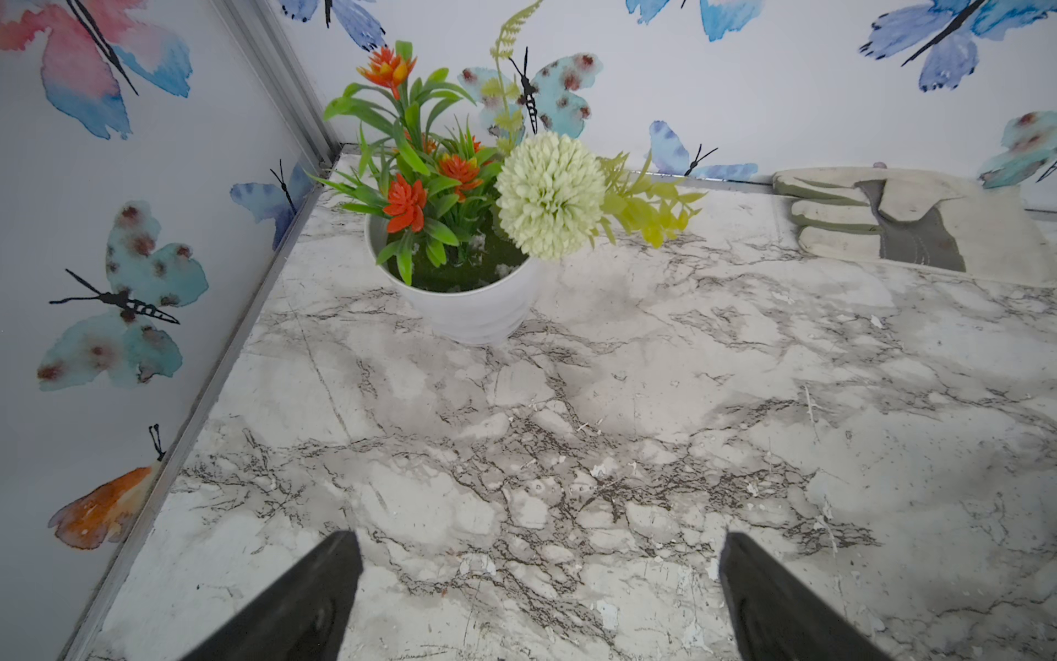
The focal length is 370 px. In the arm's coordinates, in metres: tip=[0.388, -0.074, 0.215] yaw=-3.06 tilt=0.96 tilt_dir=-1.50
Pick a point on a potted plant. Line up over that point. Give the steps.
Potted plant: at (471, 210)
Going straight down, the gripper lands at: (531, 549)
Error right in the image ≈ -0.038 m
Error up in the image ≈ 0.176 m
Image right, in the arm's axes = (cos(yaw), sin(yaw)) = (cos(-3.06), sin(-3.06)) = (-0.997, -0.082)
Image up, in the arm's axes = (-sin(yaw), cos(yaw)) = (0.082, -0.997)
Move = error right * image right + error up * image up = -0.038 * (-0.997, -0.082) + 0.176 * (0.082, -0.997) = (0.052, -0.172) m
Target = tip + move = (0.388, -0.074) + (0.052, -0.172) = (0.440, -0.246) m
Distance to move = sqrt(0.052^2 + (-0.172)^2) = 0.180 m
Lined up to begin with (within 0.02 m)? 0.180 >= 0.02, so no
